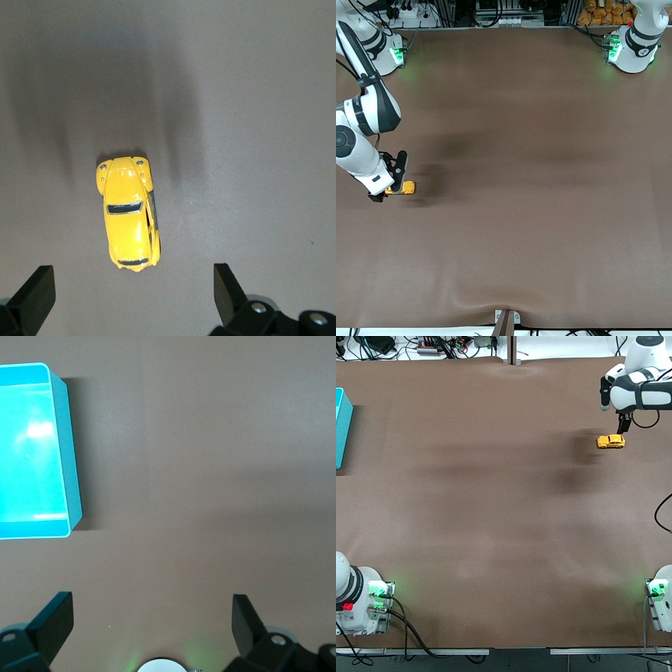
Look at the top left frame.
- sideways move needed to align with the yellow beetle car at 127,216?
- Left 0.3 in.
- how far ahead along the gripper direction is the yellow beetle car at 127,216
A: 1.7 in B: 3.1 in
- A
